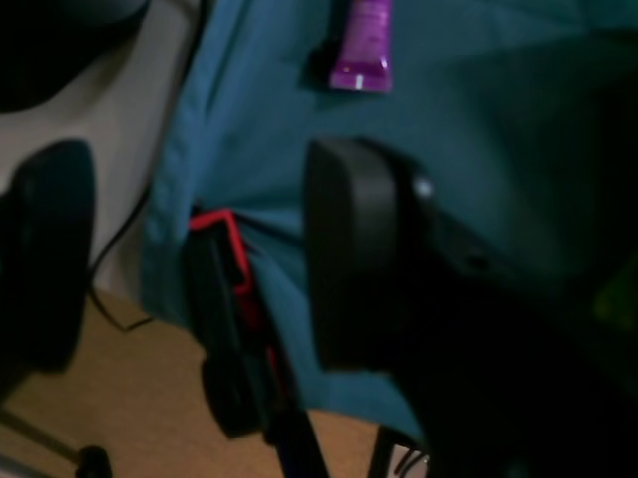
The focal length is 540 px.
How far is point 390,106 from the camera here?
242mm

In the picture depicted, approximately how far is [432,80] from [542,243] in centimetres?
8.1

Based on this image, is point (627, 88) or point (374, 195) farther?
point (627, 88)

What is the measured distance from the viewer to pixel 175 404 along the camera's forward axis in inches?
39.63

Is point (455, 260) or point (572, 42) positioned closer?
point (455, 260)

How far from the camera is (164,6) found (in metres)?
0.25

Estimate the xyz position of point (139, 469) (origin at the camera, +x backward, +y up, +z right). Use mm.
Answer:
(-997, -441, -342)

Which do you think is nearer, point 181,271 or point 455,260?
point 455,260

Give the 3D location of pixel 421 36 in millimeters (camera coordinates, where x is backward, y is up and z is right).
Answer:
(-244, 87, 43)

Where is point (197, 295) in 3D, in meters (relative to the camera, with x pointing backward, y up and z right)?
(-0.206, -0.022, -0.047)

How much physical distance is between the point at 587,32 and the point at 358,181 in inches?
7.99

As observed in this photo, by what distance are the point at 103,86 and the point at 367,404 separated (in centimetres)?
18.5

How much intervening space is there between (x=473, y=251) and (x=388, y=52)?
17.9 centimetres

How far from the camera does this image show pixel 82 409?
1.01 metres

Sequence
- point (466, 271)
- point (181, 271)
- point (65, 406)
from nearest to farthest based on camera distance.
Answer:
point (466, 271) < point (181, 271) < point (65, 406)

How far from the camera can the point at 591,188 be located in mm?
240

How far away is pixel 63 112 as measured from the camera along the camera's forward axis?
0.799ft

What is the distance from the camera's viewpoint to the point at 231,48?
0.23m

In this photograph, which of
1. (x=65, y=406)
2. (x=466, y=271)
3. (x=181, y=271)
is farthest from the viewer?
(x=65, y=406)

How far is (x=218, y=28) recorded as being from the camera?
0.732 feet

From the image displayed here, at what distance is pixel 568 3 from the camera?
24.5cm

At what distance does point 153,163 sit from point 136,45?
0.191 feet

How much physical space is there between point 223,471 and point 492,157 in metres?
0.92
